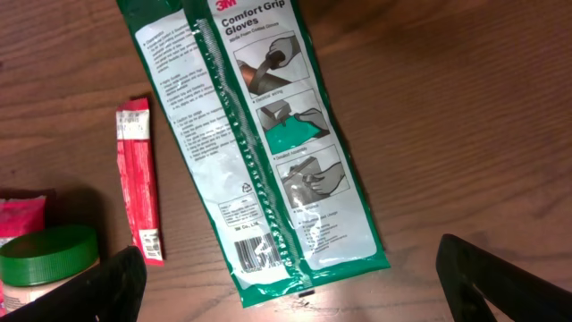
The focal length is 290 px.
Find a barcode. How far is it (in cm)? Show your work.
Position in the image: (259, 258)
Endpoints: (238, 258), (276, 248)
Apparent span = √((276 − 238)² + (258 − 248)²) = 39 px
Physical span ≈ 3.6 cm
Distance = focal length × physical span / apparent span = 290 × 3.6 / 39 = 26.8 cm
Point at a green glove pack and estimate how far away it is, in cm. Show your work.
Position in the image: (225, 50)
Endpoints: (184, 158), (330, 105)
Apparent span = √((330 − 184)² + (158 − 105)²) = 155 px
Physical span ≈ 13.1 cm
Distance = focal length × physical span / apparent span = 290 × 13.1 / 155 = 24.5 cm
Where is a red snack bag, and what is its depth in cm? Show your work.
Position in the image: (131, 115)
Endpoints: (130, 101), (144, 261)
Apparent span = √((144 − 130)² + (261 − 101)²) = 161 px
Physical span ≈ 14.7 cm
Distance = focal length × physical span / apparent span = 290 × 14.7 / 161 = 26.5 cm
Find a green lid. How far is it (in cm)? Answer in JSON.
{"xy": [45, 256], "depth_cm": 22.6}
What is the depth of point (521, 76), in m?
0.23
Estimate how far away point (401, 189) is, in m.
0.25
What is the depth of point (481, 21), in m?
0.22
